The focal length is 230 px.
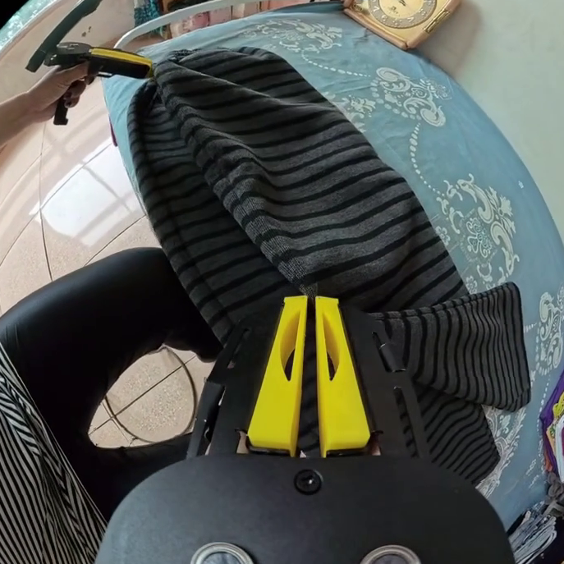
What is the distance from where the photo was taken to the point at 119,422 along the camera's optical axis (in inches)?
32.24

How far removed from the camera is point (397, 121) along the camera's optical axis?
0.42m

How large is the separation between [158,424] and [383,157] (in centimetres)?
122.7

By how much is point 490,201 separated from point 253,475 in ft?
2.24

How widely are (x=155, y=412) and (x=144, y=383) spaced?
13.5cm

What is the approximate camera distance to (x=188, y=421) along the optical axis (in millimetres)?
823

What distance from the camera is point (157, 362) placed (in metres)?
0.86

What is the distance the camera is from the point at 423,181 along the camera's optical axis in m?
0.39

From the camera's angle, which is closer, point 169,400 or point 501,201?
point 501,201

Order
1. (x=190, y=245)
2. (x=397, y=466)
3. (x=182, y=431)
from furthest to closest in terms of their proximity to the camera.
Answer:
(x=182, y=431) > (x=190, y=245) > (x=397, y=466)

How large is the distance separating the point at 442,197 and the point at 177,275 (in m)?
0.51

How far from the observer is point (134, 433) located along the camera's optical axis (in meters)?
0.81

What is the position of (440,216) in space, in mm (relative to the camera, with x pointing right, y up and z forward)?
(308, 139, 379)

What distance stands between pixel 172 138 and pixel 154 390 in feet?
3.06

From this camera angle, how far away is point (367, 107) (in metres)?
0.41

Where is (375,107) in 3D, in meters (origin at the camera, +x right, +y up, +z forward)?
(0.198, 0.409, 0.418)

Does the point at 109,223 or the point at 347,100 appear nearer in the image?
the point at 347,100

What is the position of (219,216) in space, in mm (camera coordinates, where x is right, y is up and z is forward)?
(-90, 94, 322)

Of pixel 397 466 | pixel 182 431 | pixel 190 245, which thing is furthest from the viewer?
pixel 182 431

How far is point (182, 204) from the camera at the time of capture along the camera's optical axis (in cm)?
32.7

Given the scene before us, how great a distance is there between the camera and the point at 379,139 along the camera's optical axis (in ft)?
1.31

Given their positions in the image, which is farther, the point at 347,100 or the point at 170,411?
the point at 170,411

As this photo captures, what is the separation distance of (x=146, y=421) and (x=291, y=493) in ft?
3.77
